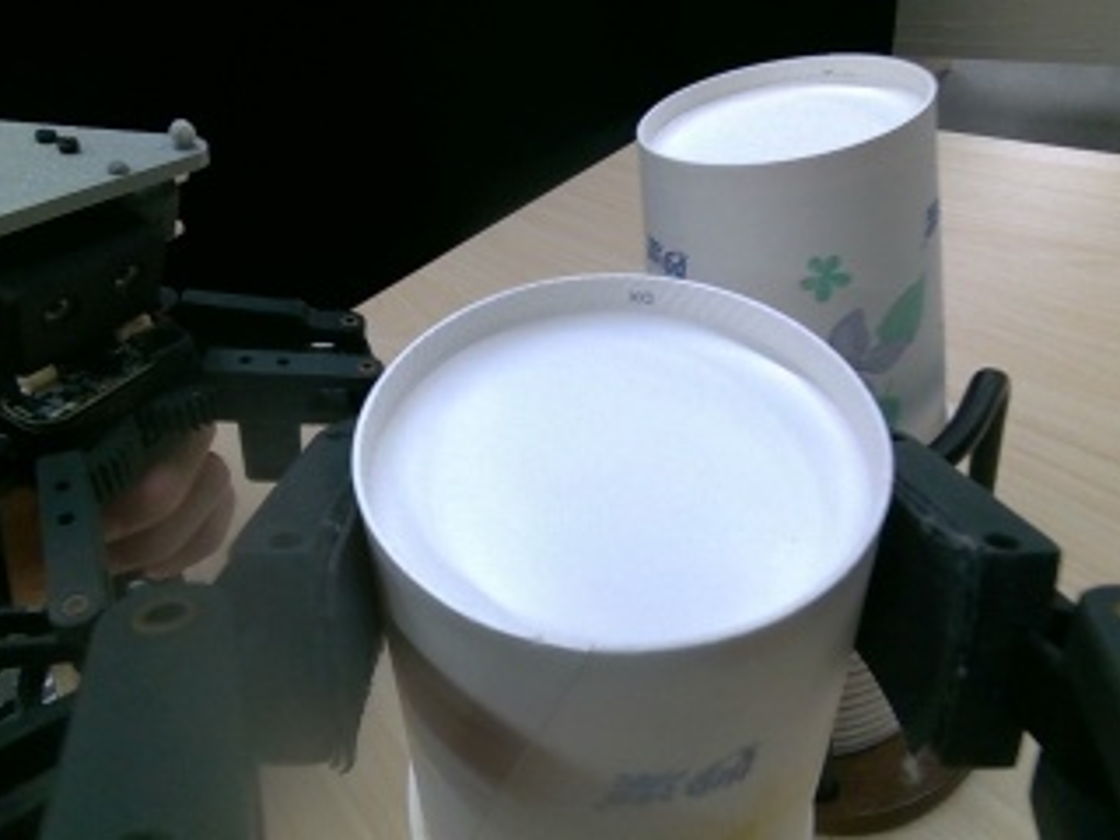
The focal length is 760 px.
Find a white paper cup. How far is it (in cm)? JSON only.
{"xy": [624, 463], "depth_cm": 8.1}
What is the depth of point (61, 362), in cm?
18.8
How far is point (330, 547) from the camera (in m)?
0.073
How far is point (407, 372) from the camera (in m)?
0.088
